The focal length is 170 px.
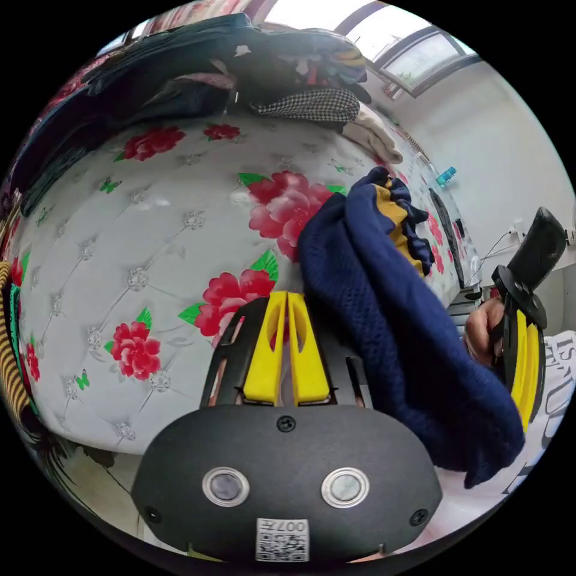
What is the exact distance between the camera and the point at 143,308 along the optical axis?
7.14 inches

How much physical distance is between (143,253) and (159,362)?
0.519ft

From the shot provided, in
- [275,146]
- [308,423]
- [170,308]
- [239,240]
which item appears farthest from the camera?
[275,146]

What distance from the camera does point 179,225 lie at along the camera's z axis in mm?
215

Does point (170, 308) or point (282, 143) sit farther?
point (282, 143)

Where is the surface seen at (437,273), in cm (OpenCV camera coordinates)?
(59.6, -7.5, 52.6)

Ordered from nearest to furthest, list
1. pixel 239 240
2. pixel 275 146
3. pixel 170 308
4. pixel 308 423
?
pixel 308 423
pixel 170 308
pixel 239 240
pixel 275 146

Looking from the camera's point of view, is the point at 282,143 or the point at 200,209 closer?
the point at 200,209

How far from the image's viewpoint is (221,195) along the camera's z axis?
247 millimetres

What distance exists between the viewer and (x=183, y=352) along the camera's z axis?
193 mm

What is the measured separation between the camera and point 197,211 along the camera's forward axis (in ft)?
0.749

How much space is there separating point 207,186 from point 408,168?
1116 millimetres

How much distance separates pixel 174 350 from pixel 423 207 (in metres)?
1.061

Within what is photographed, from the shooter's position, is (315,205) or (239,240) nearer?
(239,240)

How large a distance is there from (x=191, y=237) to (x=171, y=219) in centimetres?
5.1

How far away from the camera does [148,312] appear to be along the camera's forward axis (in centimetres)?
18.4

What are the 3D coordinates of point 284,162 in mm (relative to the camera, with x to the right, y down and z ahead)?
(-12, -287, 311)

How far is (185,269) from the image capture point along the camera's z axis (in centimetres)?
21.2

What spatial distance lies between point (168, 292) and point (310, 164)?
15.89 inches

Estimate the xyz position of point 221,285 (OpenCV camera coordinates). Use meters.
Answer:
(-0.097, -0.009, 0.228)

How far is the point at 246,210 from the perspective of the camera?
0.259 m

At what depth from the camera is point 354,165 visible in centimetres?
41.8

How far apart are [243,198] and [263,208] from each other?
0.130 ft
